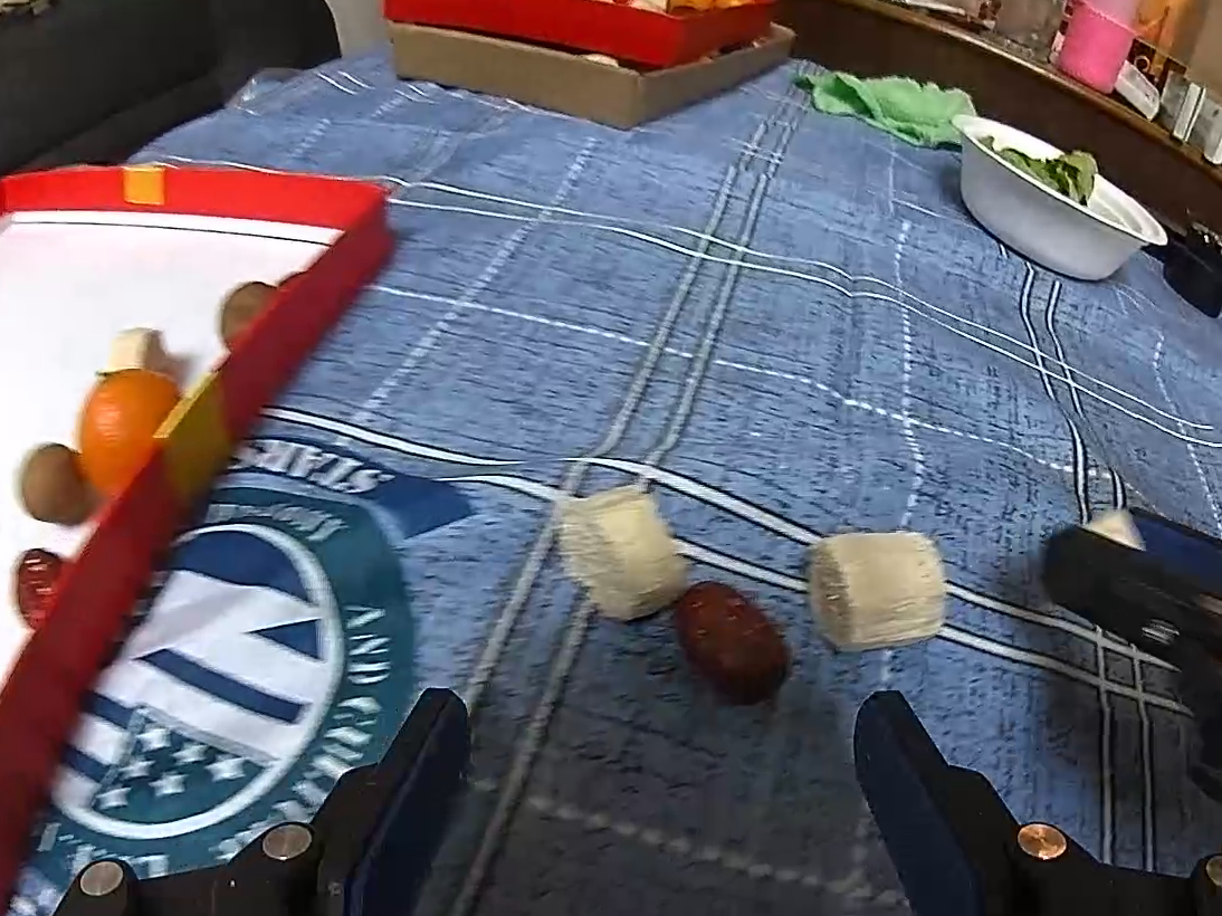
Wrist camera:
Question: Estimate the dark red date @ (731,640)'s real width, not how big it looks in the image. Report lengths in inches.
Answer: 0.8 in

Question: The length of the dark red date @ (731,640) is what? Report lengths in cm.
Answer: 2.8 cm

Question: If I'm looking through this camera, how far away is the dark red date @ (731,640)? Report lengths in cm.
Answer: 13.6 cm

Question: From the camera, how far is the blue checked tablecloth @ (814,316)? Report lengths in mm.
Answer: 240 mm

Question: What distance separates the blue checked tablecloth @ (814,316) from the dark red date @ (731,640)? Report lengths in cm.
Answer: 15.1 cm

